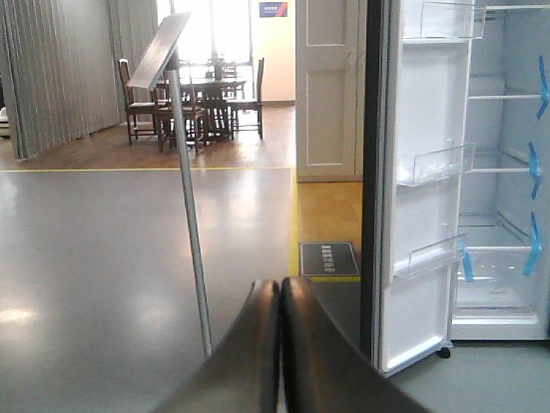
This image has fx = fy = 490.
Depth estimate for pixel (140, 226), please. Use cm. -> 314.4 centimetres
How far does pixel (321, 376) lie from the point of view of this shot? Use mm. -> 77 millimetres
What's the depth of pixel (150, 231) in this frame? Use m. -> 3.031 metres
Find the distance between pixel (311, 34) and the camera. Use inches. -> 147.4 inches
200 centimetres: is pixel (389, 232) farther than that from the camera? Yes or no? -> no
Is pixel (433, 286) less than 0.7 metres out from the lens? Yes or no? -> no
